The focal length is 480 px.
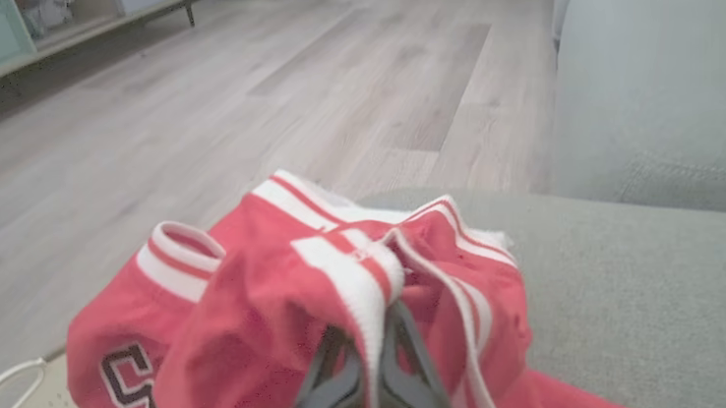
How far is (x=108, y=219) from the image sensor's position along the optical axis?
1.11 metres

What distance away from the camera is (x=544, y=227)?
34.1 centimetres

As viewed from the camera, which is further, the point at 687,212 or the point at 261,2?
the point at 261,2

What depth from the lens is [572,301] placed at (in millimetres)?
269

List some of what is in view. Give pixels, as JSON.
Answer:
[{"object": "garment", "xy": [290, 312]}]

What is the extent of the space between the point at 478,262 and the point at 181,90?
1.81 metres

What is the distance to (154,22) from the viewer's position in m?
2.79

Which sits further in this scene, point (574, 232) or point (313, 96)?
point (313, 96)

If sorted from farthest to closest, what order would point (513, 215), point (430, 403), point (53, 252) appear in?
point (53, 252), point (513, 215), point (430, 403)

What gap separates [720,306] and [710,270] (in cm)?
3.5

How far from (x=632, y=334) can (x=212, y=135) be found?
1.36m

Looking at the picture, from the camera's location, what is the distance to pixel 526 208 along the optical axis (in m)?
0.37

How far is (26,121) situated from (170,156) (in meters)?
0.73

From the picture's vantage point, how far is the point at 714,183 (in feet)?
1.49

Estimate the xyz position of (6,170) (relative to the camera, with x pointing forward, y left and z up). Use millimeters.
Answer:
(1384, 1019, 96)

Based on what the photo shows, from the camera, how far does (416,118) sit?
56.54 inches

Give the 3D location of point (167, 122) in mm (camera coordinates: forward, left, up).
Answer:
(1566, 615, 254)

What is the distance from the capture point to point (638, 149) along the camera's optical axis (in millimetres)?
508
